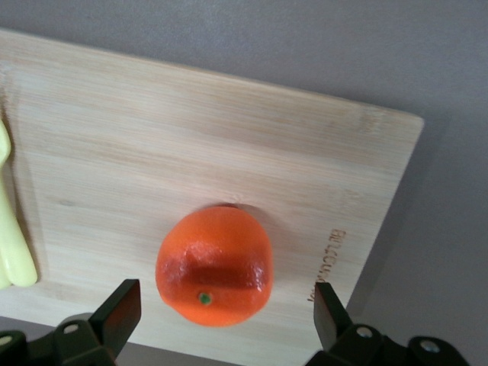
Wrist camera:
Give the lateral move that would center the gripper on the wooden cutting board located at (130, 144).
Left: 6.6 cm.

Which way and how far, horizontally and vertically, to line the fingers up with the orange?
Left: 0.8 cm; up: 1.8 cm.

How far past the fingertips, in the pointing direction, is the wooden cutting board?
3.8 cm.

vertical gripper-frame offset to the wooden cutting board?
Up: 8.7 cm.

